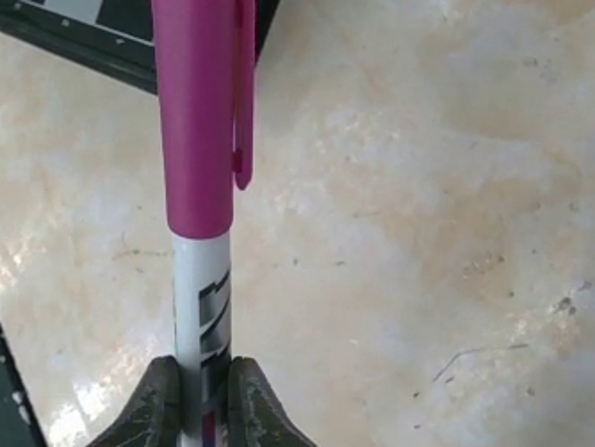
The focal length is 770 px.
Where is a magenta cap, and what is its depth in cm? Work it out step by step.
Pixel: (200, 0)
Edges: (158, 103), (252, 95)
Span in the image = √((252 - 158)² + (103 - 95)²) = 94 px
Actual span ≈ 1.4 cm
Depth = focal length · actual span / span in the image = 770 · 1.4 / 94 = 11.5 cm
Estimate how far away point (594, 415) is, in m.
0.208
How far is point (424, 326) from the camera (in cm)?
24.1
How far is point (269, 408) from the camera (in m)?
0.117
